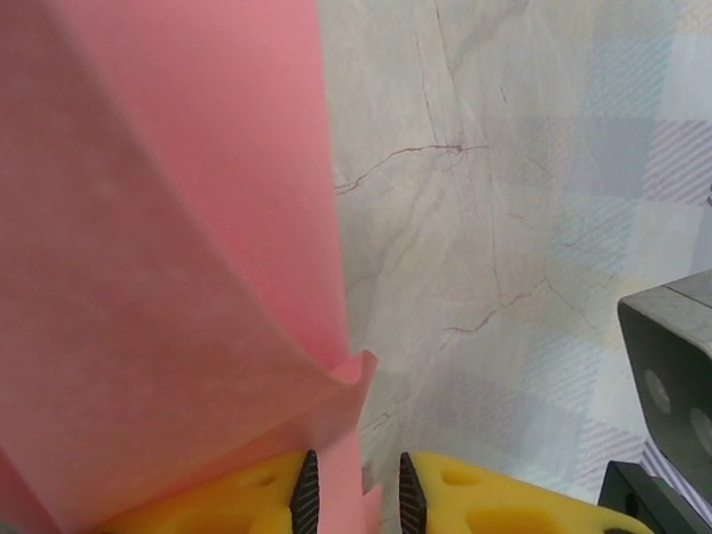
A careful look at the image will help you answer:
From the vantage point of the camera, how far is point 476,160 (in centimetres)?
12.6

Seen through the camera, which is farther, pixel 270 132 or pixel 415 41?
pixel 415 41

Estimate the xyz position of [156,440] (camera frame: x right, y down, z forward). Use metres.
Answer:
(-0.027, 0.024, 0.070)

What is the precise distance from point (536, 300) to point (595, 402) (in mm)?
147

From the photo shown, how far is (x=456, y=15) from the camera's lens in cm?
10.7

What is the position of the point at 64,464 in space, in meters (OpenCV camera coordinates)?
(-0.035, 0.024, 0.061)

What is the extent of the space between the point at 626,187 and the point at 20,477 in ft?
0.84

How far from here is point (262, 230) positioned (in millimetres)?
79

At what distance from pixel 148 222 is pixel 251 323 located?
22 mm

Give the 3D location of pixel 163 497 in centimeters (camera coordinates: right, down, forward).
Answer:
(-2.7, 3.2, 7.1)

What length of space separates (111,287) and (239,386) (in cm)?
2.6

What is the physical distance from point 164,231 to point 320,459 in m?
0.05

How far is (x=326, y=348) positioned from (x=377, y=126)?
0.136 feet

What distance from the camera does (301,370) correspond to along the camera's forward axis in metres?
0.09

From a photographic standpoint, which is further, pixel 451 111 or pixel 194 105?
pixel 451 111

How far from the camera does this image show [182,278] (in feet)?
0.22

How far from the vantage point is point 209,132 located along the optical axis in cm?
6.8

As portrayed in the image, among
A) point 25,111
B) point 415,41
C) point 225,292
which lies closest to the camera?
point 25,111

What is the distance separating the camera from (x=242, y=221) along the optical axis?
75mm

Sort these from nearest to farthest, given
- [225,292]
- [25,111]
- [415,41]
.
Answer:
1. [25,111]
2. [225,292]
3. [415,41]

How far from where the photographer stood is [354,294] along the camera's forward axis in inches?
3.91

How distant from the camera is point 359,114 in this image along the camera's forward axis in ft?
0.30

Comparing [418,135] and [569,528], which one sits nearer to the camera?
[569,528]
